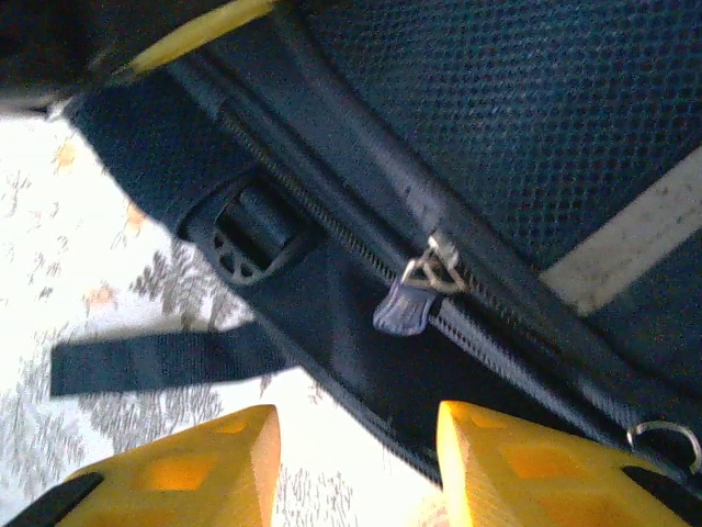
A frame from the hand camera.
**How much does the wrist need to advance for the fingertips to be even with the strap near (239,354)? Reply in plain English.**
The along-axis distance from the fingertips to the strap near (239,354) works out to 7.7 centimeters.

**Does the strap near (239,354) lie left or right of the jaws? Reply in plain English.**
The lateral correction needed for the strap near (239,354) is to the left.

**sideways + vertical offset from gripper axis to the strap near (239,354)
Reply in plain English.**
Aligning the claw with the strap near (239,354) in the tool frame takes 4.9 centimeters to the left and 3.9 centimeters down.

